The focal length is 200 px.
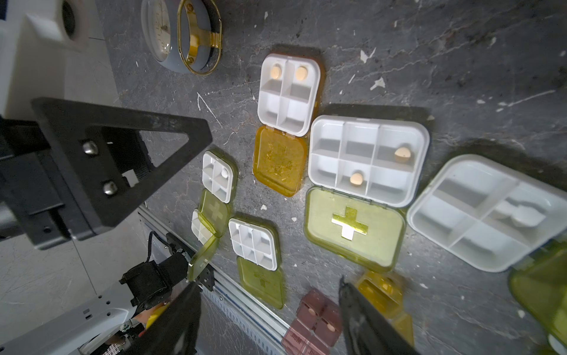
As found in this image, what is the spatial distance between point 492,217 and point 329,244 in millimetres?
142

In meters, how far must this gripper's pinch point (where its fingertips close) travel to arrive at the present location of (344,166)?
0.128

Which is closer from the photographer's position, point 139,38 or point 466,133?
point 466,133

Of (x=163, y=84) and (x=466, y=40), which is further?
(x=163, y=84)

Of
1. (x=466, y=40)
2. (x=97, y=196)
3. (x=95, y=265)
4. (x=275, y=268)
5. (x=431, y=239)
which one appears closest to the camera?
(x=97, y=196)

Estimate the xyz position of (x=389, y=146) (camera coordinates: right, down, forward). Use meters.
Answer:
(0.097, -0.024, 0.166)

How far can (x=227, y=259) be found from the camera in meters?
0.408

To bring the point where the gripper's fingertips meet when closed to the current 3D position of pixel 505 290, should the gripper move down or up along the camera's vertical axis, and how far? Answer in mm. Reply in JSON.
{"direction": "down", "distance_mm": 32}

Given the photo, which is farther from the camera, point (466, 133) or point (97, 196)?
point (466, 133)

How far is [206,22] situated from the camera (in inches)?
9.37

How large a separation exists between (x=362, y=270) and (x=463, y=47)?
20.7cm

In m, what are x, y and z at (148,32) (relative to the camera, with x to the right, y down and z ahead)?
(-0.150, -0.163, 0.240)

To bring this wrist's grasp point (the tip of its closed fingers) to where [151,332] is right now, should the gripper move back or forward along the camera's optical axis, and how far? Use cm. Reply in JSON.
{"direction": "back", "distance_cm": 3.6}

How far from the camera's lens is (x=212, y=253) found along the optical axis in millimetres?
382

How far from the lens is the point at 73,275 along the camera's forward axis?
0.588 meters

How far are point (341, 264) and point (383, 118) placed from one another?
164 millimetres

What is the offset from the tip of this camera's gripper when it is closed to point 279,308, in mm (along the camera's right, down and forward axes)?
(10, 153, 238)

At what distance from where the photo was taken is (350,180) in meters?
0.189

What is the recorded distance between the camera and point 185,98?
0.335 meters

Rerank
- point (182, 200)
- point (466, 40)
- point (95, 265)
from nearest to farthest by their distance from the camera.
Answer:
point (466, 40) → point (182, 200) → point (95, 265)

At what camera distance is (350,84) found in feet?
0.602

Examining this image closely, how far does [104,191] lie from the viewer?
10.5 centimetres

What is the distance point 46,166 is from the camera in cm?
9.5

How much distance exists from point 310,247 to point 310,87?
18.4 cm

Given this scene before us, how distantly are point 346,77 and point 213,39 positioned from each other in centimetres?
17.6

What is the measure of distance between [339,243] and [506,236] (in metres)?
0.133

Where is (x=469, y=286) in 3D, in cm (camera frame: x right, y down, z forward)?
(17.1, 8.7, 17.2)
